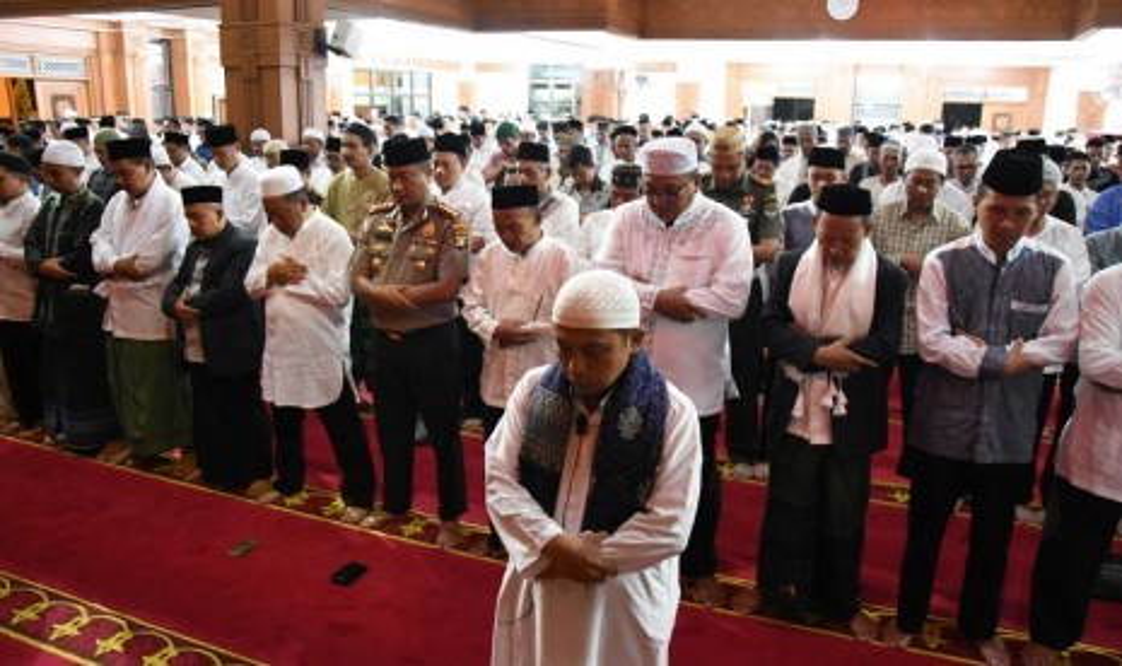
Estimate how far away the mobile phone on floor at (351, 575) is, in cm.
369.8
